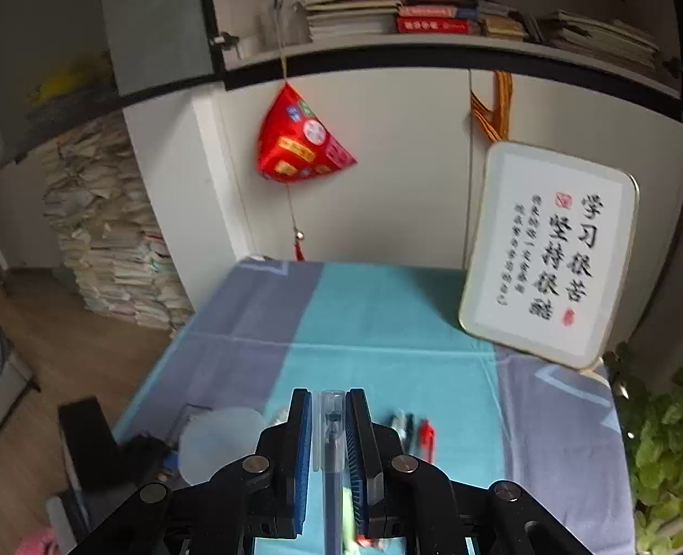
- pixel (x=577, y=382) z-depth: 0.314 meters
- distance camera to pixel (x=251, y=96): 0.626 meters
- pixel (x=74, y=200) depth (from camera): 1.009 meters
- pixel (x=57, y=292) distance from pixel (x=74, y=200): 1.159 meters
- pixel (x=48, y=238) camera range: 1.749 meters
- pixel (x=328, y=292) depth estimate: 0.504 meters
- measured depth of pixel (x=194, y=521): 0.055 meters
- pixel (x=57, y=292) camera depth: 1.685 meters
